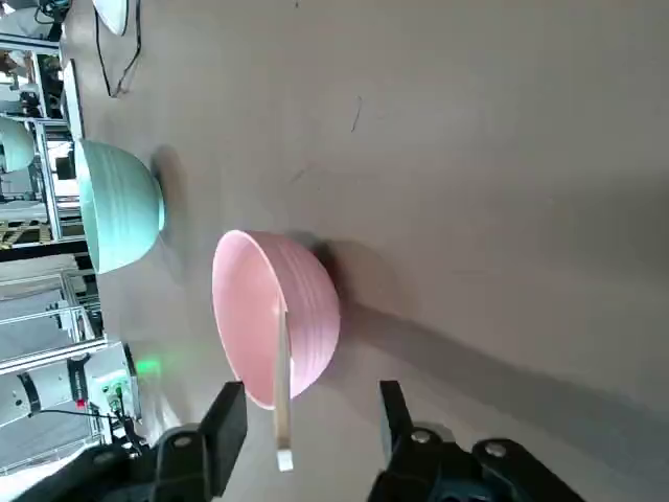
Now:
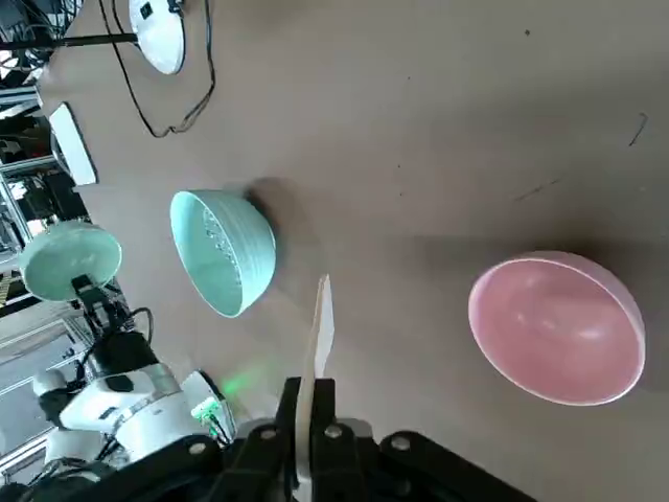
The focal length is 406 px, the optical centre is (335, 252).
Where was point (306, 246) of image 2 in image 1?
[180, 219]
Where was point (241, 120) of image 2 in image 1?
[152, 85]
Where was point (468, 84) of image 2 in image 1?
[265, 56]
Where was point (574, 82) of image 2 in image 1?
[321, 57]
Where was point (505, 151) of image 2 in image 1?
[283, 129]
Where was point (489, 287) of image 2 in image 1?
[233, 266]
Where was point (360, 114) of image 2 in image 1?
[209, 84]
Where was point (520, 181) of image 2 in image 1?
[290, 163]
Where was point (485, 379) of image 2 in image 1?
hidden
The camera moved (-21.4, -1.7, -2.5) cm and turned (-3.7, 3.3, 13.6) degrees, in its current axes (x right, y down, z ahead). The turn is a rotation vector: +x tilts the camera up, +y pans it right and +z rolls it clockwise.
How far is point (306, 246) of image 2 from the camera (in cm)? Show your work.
In image 1: (180, 219)
Lens distortion: small
Without the rotation = (180, 219) rotated by (3.7, -3.3, -13.6) degrees = (145, 233)
Disparity in x = 145 − 306 = -161 px
Pixels from centre = 145 − 335 = -190 px
Depth = (focal length × move right − pixels from centre × move ahead) / disparity = (406 × (-21.4) − (-190) × (-2.5)) / (-161) = (-8688.4 − 475) / (-161) = -9163.4 / (-161) = 56.9 cm
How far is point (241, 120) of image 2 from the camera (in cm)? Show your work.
In image 1: (152, 85)
Lens distortion: small
Without the rotation = (152, 85) rotated by (3.7, -3.3, -13.6) degrees = (78, 102)
Disparity in x = 78 − 241 = -163 px
Pixels from centre = 78 − 335 = -257 px
Depth = (focal length × move right − pixels from centre × move ahead) / disparity = (406 × (-21.4) − (-257) × (-2.5)) / (-163) = (-8688.4 − 642.5) / (-163) = -9330.9 / (-163) = 57.2 cm
